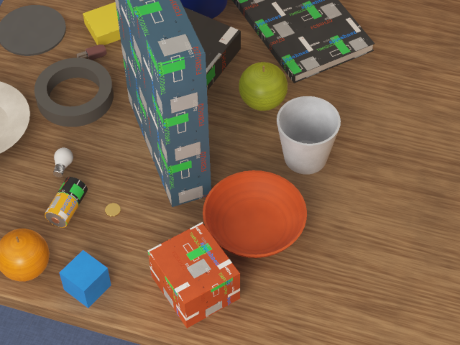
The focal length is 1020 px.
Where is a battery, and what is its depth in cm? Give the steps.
Position in the image: (66, 202)
Endpoints: (53, 223), (79, 180)
Size in pixels = sqrt((79 - 53)^2 + (223 - 180)^2) = 50 px
True size ≈ 6.8 cm
Depth = focal length * true size / size in pixels = 1020 * 6.8 / 50 = 138.7 cm
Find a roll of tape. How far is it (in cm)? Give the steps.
Position in the image: (76, 112)
Endpoints: (35, 100), (112, 84)
Size in pixels = sqrt((112 - 35)^2 + (100 - 84)^2) = 79 px
True size ≈ 11.0 cm
Depth = focal length * true size / size in pixels = 1020 * 11.0 / 79 = 142.0 cm
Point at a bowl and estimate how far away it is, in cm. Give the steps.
Position in the image: (254, 213)
Endpoints: (217, 242), (293, 184)
Size in pixels = sqrt((293 - 217)^2 + (242 - 184)^2) = 96 px
True size ≈ 12.9 cm
Depth = focal length * true size / size in pixels = 1020 * 12.9 / 96 = 137.1 cm
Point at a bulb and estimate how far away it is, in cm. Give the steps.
Position in the image: (62, 161)
Endpoints: (62, 175), (64, 148)
Size in pixels = sqrt((64 - 62)^2 + (175 - 148)^2) = 27 px
True size ≈ 3.7 cm
Depth = focal length * true size / size in pixels = 1020 * 3.7 / 27 = 139.8 cm
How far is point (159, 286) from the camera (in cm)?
129.2
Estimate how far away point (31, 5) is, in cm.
159.5
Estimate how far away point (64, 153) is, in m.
1.394
